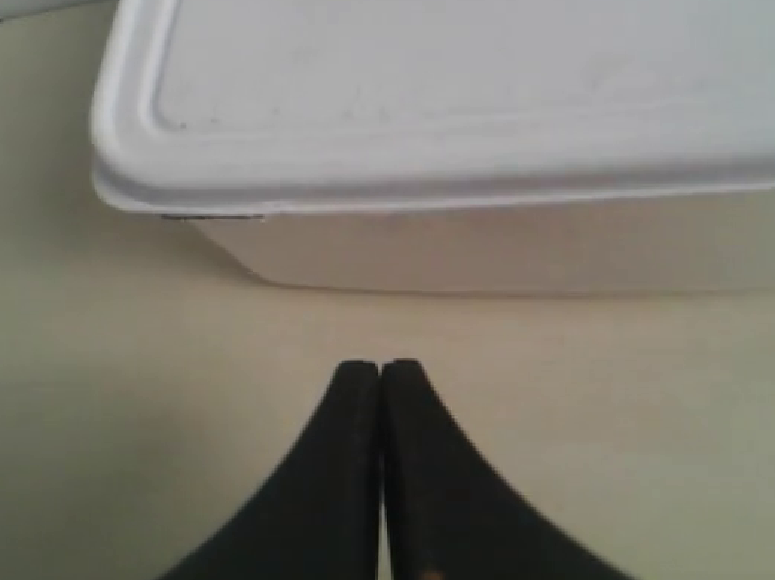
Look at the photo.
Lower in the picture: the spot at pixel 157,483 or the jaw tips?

the spot at pixel 157,483

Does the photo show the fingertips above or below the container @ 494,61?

below

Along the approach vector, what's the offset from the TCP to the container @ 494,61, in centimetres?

3.4 cm

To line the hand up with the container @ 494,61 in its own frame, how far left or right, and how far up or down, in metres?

0.021 m right, 0.053 m up

